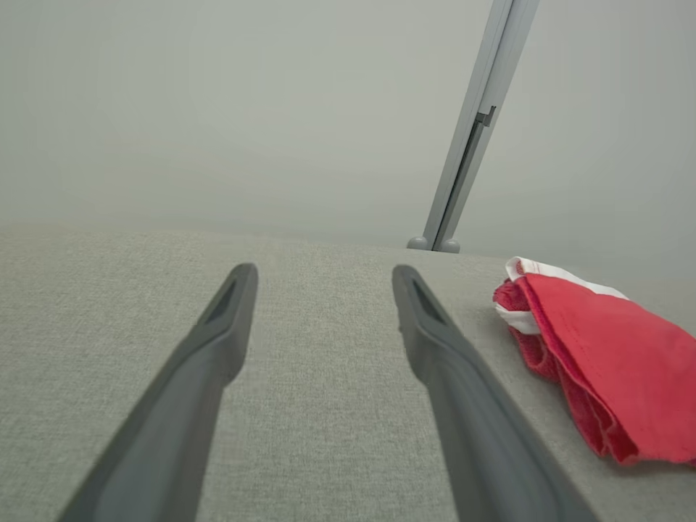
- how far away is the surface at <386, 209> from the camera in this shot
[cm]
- ~69.5 cm.
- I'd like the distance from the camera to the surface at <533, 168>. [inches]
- ~26.3 in.
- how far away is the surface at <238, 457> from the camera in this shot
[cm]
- ~18.3 cm.
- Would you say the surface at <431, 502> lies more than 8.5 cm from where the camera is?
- Yes.
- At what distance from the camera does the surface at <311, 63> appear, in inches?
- ~21.6 in.
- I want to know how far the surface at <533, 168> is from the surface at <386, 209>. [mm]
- ~285 mm.
